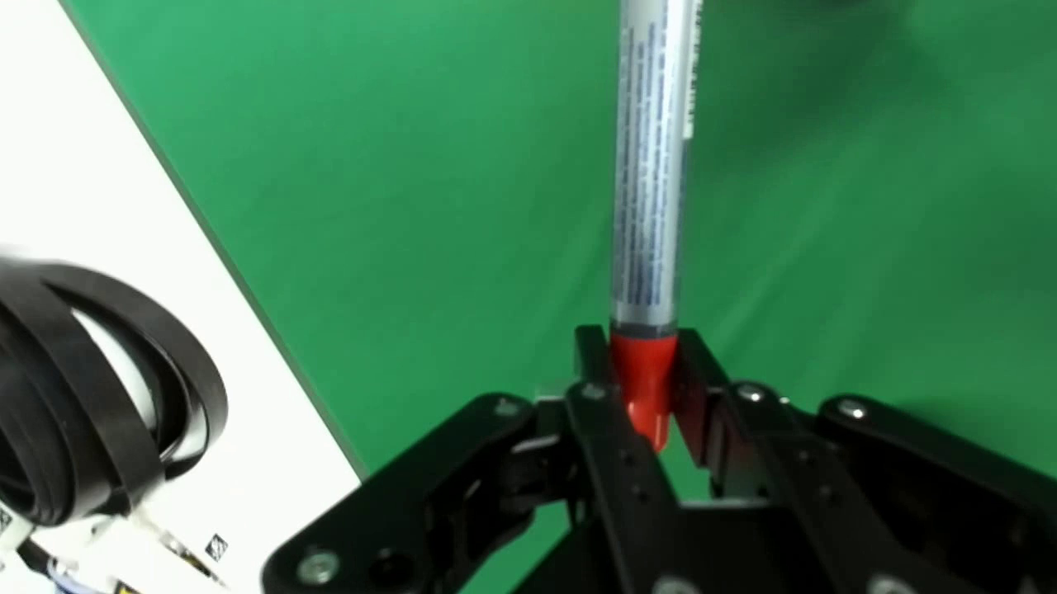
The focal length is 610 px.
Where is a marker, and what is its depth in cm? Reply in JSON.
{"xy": [647, 205], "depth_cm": 14.1}
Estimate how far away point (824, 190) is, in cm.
29.6
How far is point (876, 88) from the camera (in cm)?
26.9
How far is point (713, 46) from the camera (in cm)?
27.1
